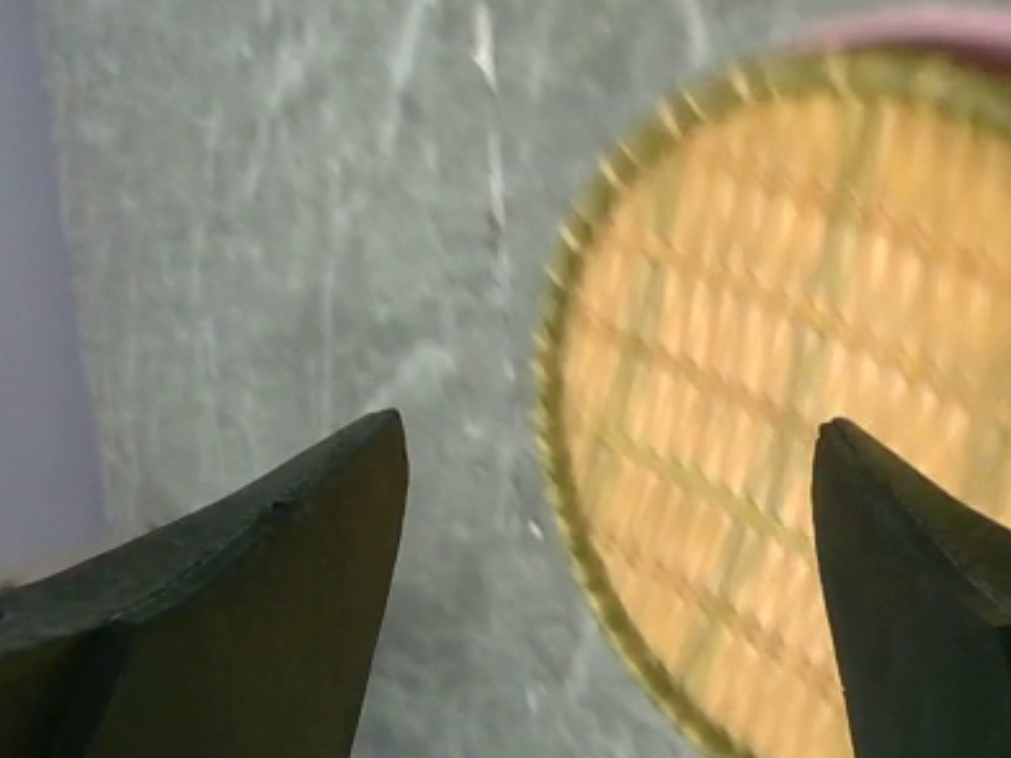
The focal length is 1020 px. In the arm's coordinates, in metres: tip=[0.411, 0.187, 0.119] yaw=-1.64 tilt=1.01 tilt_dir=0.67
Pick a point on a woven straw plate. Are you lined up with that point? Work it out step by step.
Woven straw plate: pixel (885, 241)
Spot straight below the gripper: (927, 347)
Gap right in the picture ~ -0.009 m
Gap up in the picture ~ 0.021 m
Picture right, in the arm's axes = (cos(yaw), sin(yaw)) = (cos(-1.64), sin(-1.64)) = (-0.069, -0.998)
Picture up, in the arm's axes = (-sin(yaw), cos(yaw)) = (0.998, -0.069)
Move = gap right * picture right + gap up * picture up = -0.009 * (-0.069, -0.998) + 0.021 * (0.998, -0.069) = (0.022, 0.008) m
Target = tip + move = (0.411, 0.187) + (0.022, 0.008) = (0.433, 0.195) m
Distance to move = sqrt(0.022**2 + 0.008**2) = 0.023 m
Lined up (within 0.02 m)? 0.023 >= 0.02, so no
